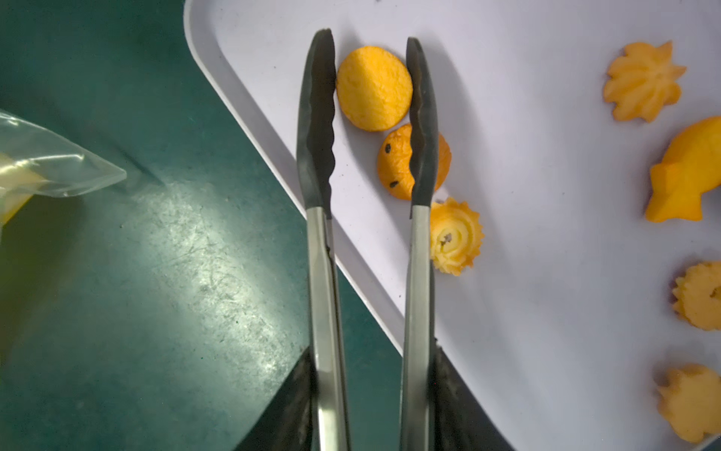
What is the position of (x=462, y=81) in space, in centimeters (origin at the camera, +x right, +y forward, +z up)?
(5.4, 15.0, 7.6)

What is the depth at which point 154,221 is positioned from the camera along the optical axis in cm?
15.1

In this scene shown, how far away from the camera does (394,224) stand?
0.504ft

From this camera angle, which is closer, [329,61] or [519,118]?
[329,61]

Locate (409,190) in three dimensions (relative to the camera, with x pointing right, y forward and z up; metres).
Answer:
(0.022, 0.144, 0.016)

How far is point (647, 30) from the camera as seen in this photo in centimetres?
15.1

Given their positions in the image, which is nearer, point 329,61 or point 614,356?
point 329,61

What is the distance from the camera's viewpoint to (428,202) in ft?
0.303

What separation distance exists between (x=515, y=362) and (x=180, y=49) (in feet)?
0.885

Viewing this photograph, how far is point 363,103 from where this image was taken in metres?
0.134

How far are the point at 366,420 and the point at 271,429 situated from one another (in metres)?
0.124

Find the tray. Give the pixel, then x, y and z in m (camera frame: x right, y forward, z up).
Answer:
(546, 351), at (0.113, 0.162, -0.079)

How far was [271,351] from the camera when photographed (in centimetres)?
15.8

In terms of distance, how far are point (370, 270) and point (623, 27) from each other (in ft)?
0.665

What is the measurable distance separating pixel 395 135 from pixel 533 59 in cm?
9.4

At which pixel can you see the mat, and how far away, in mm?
(156, 273), 154 mm

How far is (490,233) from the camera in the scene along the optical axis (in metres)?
0.156

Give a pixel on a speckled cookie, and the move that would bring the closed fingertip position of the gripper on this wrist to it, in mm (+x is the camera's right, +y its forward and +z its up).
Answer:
(393, 164), offset (13, 46, 80)

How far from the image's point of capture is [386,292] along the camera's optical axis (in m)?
0.155
